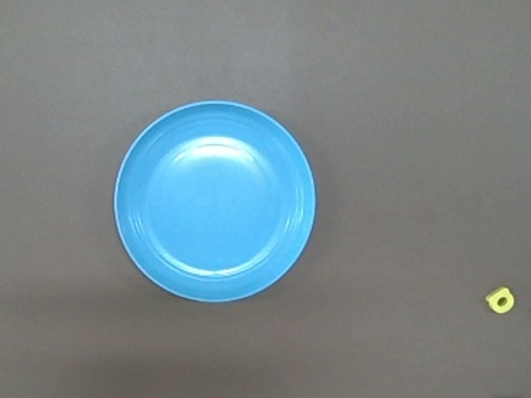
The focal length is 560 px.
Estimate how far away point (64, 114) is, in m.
0.549
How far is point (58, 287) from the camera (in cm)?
58.3
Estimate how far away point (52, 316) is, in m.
0.589
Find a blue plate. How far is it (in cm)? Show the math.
Location: (214, 199)
Endpoints: (114, 201), (313, 201)
Span in the image = 313 - 114 = 199 px
Physical span: about 19.6 cm
Depth = focal length * physical span / span in the image = 560 * 19.6 / 199 = 55.2 cm
